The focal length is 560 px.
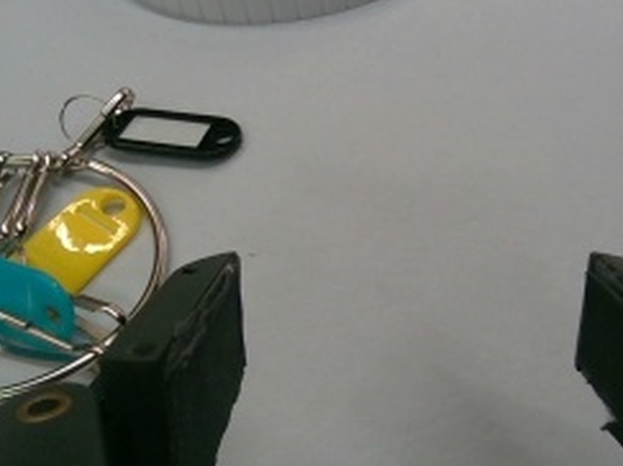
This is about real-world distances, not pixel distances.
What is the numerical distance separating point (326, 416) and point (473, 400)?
0.03 m

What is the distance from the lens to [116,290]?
6.27 inches

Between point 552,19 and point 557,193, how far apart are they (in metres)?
0.09

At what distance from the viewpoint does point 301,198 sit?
171 mm

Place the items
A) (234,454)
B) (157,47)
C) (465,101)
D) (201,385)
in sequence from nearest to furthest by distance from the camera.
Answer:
(201,385)
(234,454)
(465,101)
(157,47)

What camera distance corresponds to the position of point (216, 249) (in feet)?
0.54

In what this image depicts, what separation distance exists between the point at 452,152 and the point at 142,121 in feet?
0.35

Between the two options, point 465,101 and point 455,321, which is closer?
point 455,321

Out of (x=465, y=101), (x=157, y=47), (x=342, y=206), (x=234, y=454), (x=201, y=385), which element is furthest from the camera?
(x=157, y=47)

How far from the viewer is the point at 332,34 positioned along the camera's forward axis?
0.725ft

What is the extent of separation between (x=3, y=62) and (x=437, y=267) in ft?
0.64

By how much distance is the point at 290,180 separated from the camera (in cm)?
17.6

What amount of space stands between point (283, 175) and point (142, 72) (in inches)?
3.22

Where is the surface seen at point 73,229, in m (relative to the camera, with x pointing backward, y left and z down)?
(-0.168, 0.068, -0.001)

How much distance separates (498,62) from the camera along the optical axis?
7.83 inches

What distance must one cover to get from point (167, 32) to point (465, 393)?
0.19 m

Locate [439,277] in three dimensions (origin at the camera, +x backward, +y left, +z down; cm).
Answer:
(-14.7, -3.5, 1.2)

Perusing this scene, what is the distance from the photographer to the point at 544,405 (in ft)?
0.40

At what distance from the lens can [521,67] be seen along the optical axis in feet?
0.64

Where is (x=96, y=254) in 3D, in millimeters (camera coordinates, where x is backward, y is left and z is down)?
(-164, 60, 6)

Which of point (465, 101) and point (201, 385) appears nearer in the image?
point (201, 385)

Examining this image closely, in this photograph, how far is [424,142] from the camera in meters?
0.18

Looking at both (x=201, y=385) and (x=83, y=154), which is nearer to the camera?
(x=201, y=385)
